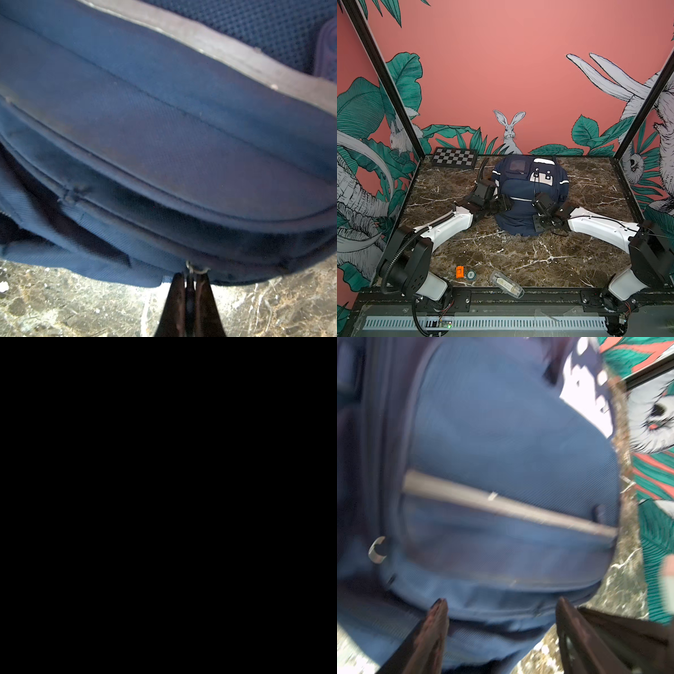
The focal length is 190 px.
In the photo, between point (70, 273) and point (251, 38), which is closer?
point (251, 38)

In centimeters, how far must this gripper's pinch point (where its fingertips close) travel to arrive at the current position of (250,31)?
10.4

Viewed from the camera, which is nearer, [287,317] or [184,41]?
[184,41]

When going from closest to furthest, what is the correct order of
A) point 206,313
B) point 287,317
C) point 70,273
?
point 206,313 → point 287,317 → point 70,273

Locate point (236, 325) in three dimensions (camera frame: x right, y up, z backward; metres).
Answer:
(0.059, -0.126, -0.153)

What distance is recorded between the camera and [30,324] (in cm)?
18.4

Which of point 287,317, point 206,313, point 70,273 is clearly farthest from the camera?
point 70,273

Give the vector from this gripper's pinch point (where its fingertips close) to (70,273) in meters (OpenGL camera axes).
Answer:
(-0.098, -0.036, -0.085)

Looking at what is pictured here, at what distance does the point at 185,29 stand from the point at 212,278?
0.120m

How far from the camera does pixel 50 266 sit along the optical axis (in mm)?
146

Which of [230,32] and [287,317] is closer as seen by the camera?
[230,32]

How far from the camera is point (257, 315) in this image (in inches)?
5.93

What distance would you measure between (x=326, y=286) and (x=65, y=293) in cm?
22.8

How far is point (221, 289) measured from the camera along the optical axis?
0.511ft

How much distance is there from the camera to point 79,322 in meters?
0.177

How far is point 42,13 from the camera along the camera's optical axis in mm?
87

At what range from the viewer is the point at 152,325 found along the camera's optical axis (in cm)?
16.5

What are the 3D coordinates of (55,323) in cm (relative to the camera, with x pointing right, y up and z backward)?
(-10.2, -13.2, -18.0)

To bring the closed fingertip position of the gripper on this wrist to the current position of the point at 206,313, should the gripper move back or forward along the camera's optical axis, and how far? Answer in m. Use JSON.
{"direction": "back", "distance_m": 0.031}

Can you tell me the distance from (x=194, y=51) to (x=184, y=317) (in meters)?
0.088

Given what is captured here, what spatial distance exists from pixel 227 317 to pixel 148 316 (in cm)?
6.8

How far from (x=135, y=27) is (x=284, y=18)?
0.175ft

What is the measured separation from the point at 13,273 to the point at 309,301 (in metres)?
0.263

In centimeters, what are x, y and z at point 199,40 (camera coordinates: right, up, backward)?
(1.1, 4.3, -6.8)

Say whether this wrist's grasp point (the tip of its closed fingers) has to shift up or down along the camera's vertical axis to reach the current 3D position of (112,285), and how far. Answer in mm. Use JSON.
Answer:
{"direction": "down", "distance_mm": 44}

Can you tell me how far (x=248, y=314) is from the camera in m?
0.152

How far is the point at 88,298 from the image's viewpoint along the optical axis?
0.575ft
